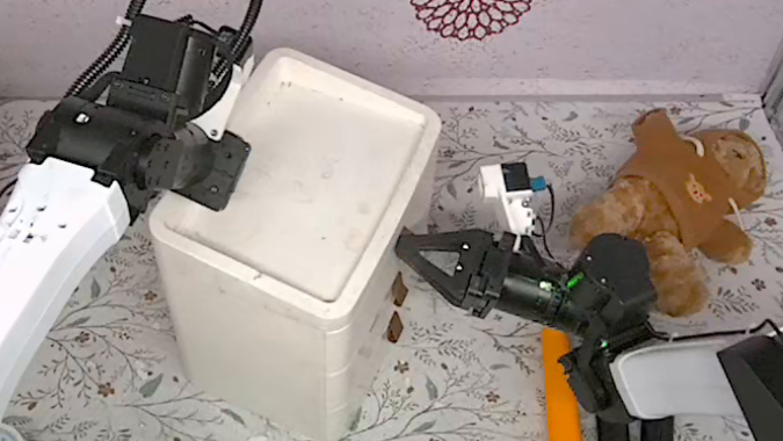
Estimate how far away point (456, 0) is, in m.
1.168
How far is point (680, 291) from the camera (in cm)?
94.2
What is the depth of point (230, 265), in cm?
74.5
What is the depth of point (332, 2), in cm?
116.2
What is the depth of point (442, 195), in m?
1.141
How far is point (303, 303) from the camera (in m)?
0.733
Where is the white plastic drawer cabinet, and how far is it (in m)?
(284, 301), 0.737 m
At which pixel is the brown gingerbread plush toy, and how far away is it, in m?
(678, 196), 1.024 m
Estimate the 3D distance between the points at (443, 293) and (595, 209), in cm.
26.6
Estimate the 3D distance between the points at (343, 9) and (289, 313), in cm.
56.2
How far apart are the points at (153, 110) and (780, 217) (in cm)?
87.3
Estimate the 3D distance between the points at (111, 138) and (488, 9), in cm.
74.6
